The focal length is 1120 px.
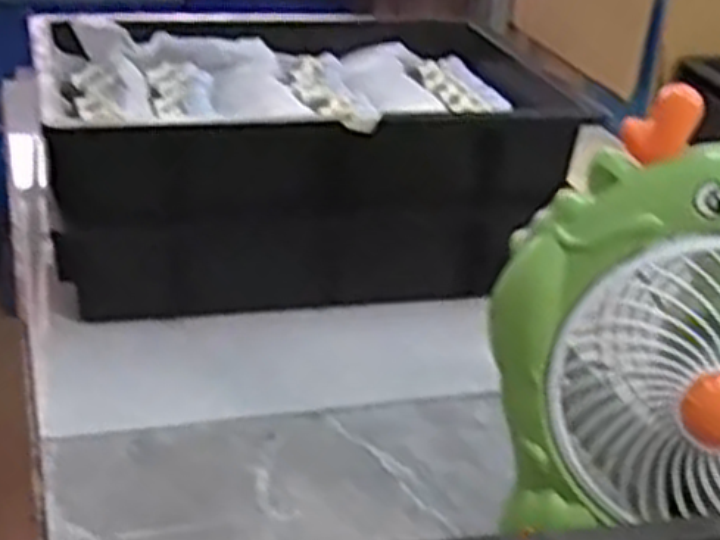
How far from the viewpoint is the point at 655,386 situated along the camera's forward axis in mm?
597

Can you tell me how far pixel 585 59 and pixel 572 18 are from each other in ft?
0.205

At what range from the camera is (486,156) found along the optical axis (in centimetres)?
88.6

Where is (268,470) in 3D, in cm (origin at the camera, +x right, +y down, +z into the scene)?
(-6.1, 13.4, 74.5)

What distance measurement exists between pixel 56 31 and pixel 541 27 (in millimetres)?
750

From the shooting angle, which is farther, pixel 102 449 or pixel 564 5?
pixel 564 5

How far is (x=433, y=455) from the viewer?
0.759m

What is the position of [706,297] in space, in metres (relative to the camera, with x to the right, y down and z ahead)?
(0.179, 0.015, 0.583)

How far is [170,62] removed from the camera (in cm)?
108.3

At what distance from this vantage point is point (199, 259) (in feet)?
3.065

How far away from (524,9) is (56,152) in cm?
87.9

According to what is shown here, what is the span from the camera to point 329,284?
954mm

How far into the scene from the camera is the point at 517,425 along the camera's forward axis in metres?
0.626

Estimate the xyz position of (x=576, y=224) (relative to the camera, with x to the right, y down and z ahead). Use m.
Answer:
(0.113, -0.024, 0.585)

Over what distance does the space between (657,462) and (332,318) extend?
40.1 cm

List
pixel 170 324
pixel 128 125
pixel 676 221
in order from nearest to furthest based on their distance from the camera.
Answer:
1. pixel 676 221
2. pixel 128 125
3. pixel 170 324

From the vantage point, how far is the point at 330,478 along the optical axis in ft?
2.441

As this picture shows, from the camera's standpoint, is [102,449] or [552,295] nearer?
[552,295]

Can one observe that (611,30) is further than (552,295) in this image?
Yes

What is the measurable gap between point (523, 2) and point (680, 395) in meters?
1.043

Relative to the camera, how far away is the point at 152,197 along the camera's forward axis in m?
0.897

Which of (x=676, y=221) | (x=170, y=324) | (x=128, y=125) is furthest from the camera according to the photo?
(x=170, y=324)

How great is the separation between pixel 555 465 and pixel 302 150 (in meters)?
0.347
